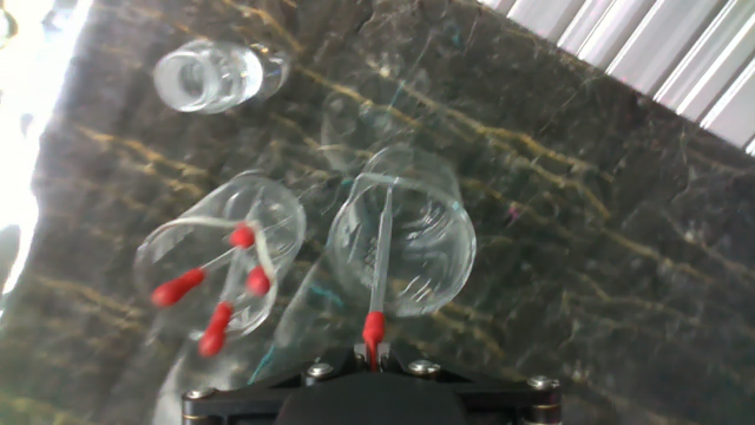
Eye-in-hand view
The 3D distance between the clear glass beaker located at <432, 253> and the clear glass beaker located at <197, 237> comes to 18.0 cm.
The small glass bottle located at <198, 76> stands 7.5 cm high.
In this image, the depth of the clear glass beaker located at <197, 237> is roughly 40.6 cm.
